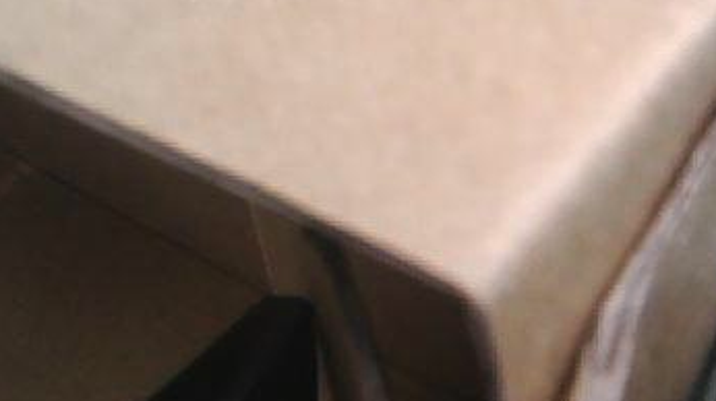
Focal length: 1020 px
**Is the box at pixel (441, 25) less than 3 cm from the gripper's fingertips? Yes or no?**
no

